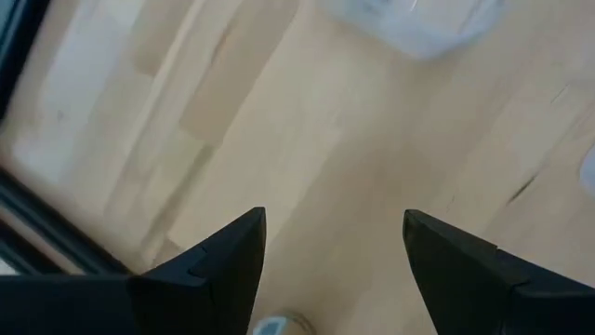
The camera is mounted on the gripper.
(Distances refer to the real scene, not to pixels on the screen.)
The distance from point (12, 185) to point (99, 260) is 0.14 m.
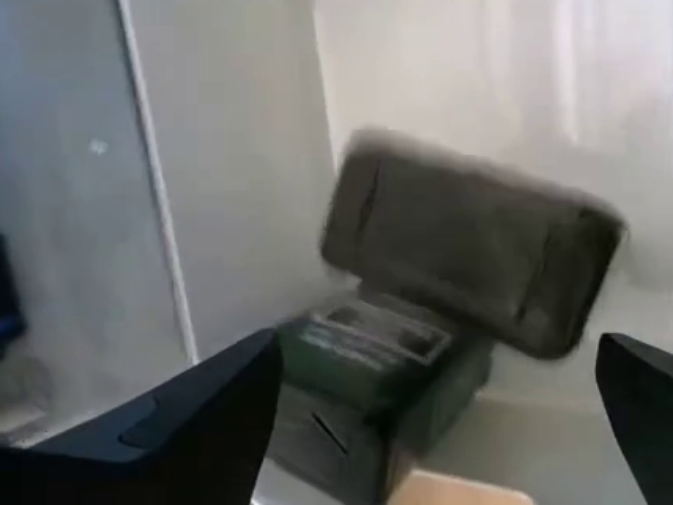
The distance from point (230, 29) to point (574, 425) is 0.17 m.
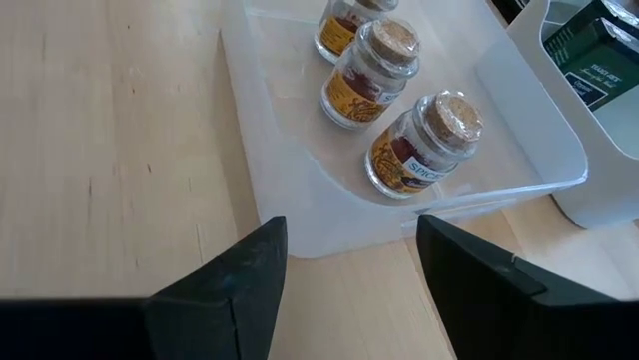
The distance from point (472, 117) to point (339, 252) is 0.09 m.
